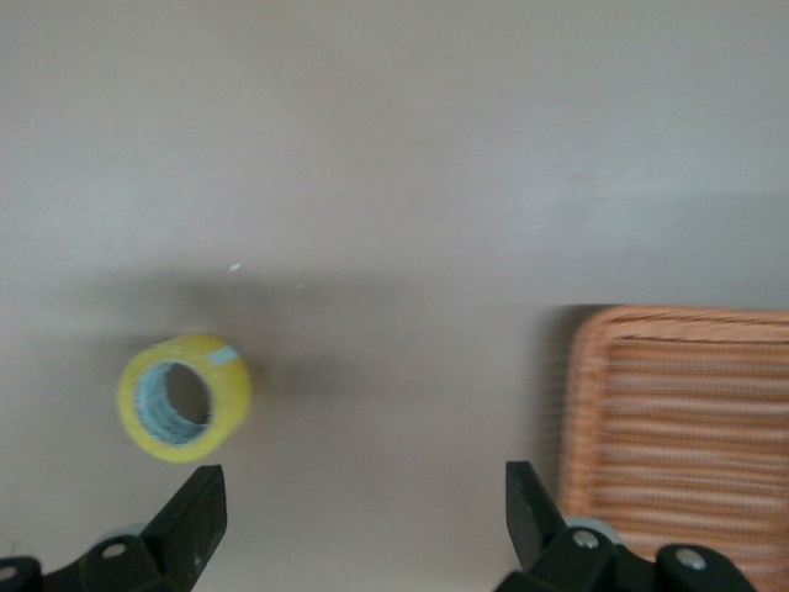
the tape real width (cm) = 11.6
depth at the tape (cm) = 42.7
